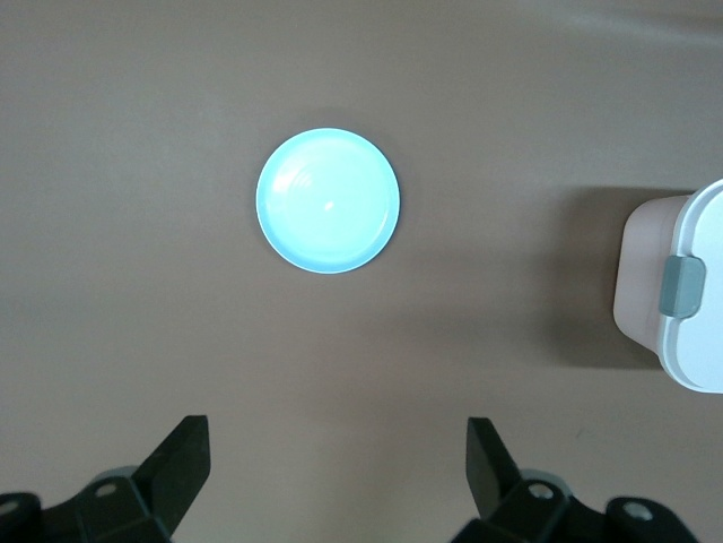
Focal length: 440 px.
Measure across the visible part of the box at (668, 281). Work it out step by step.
Actual size: about 21.0 cm
Edges: (668, 198), (668, 373)
Size in pixels = 373 - 198 = 175 px
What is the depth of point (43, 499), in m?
0.641
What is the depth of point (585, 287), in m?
0.618
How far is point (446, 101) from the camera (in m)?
0.574
